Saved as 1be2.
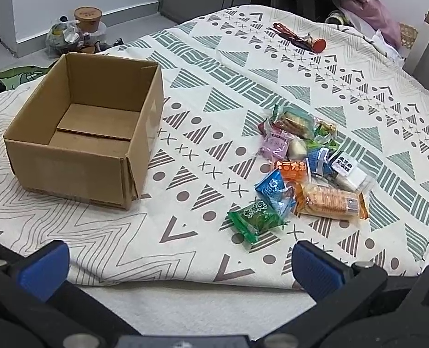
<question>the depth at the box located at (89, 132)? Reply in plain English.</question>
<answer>The depth of the box located at (89, 132) is 48 cm.</answer>
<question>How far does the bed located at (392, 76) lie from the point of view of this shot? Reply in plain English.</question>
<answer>Relative to the camera, the bed located at (392, 76) sits at a depth of 80 cm.</answer>
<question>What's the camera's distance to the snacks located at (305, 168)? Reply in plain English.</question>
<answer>The snacks located at (305, 168) appears at a camera distance of 47 cm.</answer>
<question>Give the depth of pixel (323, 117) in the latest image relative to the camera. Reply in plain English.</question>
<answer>Pixel (323, 117) in the latest image appears at a camera distance of 61 cm.</answer>
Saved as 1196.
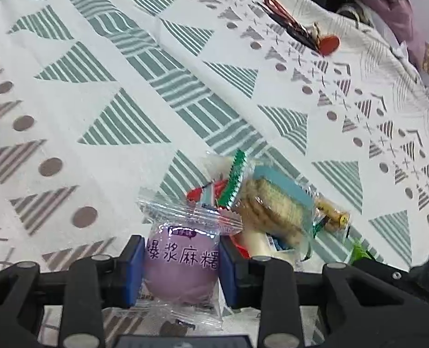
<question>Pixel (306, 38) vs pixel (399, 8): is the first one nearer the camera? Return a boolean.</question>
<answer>True</answer>
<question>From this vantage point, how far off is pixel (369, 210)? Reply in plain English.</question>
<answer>Pixel (369, 210) sits 33 cm from the camera.</answer>
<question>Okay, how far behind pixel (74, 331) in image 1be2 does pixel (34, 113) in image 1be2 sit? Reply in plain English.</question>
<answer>Behind pixel (74, 331) in image 1be2, at a greater camera distance, sits pixel (34, 113) in image 1be2, by 34 cm.</answer>
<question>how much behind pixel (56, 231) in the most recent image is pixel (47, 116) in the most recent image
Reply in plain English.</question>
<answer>The front-to-back separation from pixel (56, 231) in the most recent image back to pixel (47, 116) in the most recent image is 5 cm.</answer>
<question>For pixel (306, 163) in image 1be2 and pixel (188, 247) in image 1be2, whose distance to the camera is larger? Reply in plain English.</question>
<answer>Given pixel (306, 163) in image 1be2 and pixel (188, 247) in image 1be2, the farther one from the lens is pixel (306, 163) in image 1be2.</answer>
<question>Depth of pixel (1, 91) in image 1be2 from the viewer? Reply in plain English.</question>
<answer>The z-distance from the camera to pixel (1, 91) in image 1be2 is 102 cm.</answer>
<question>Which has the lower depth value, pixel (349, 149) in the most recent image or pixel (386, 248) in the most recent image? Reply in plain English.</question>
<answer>Comparing pixel (349, 149) in the most recent image and pixel (386, 248) in the most recent image, the smaller distance from the camera belongs to pixel (386, 248) in the most recent image.</answer>
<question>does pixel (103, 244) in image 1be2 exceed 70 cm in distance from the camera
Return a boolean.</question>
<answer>False</answer>
